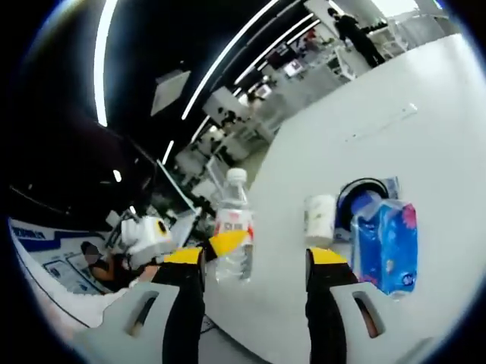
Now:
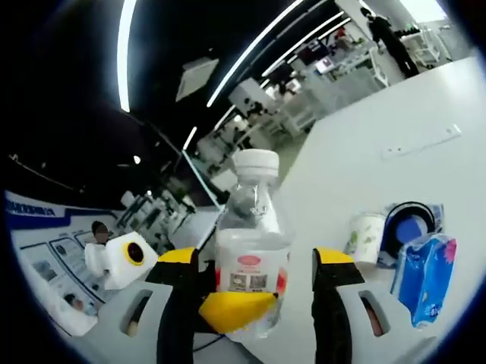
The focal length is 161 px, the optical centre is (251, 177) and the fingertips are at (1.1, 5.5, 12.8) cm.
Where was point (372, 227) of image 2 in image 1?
[322, 204]
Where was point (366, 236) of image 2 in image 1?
[316, 213]
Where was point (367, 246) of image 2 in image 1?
[318, 221]
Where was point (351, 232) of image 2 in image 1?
[304, 212]
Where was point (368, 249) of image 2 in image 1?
[320, 224]
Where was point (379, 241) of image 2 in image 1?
[332, 218]
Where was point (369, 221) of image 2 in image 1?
[319, 199]
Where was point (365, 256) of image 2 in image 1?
[318, 232]
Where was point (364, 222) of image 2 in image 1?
[314, 201]
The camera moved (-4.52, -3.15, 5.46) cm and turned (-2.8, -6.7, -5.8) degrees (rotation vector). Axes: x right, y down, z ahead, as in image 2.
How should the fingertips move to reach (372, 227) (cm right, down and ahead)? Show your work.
In image 1: (322, 204)
Lens distortion: too large to triangulate
Depth ≈ 19.8 cm
Right of the camera ≈ 19.6 cm
Down from the camera ≈ 8.1 cm
From the fingertips = (right, down, depth) - fingertips = (19.6, 8.1, 19.8) - (1.1, 5.5, 12.8) = (18.5, 2.6, 7.0) cm
If I closed now, would that point be between the fingertips? no
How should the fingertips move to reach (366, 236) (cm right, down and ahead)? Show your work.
In image 1: (316, 213)
Lens distortion: too large to triangulate
Depth ≈ 19.6 cm
Right of the camera ≈ 18.3 cm
Down from the camera ≈ 9.5 cm
From the fingertips = (right, down, depth) - fingertips = (18.3, 9.5, 19.6) - (1.1, 5.5, 12.8) = (17.2, 4.0, 6.8) cm
If I closed now, would that point be between the fingertips? no
